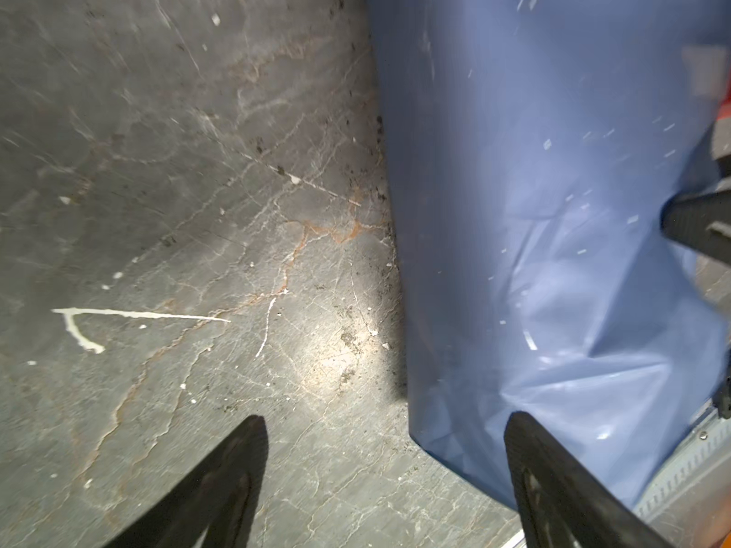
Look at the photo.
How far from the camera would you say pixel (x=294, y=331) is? 7.0 inches.
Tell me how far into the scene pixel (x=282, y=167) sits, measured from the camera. 6.1 inches.
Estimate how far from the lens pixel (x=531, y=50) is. 3.4 inches.
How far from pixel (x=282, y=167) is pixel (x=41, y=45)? 3.7 inches.
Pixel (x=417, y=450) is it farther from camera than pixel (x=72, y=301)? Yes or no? Yes.
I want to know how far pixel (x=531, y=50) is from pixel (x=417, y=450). 8.8 inches.
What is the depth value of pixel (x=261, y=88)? 5.7 inches.
